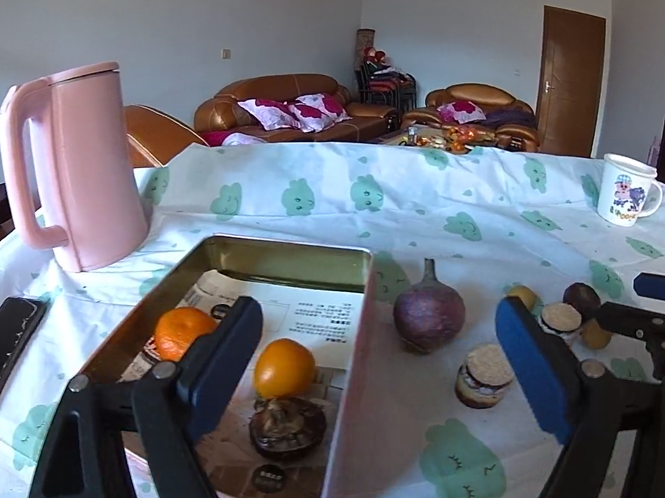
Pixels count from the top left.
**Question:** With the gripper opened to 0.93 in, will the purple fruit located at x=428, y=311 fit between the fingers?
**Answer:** no

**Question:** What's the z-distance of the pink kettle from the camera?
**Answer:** roughly 10.0 in

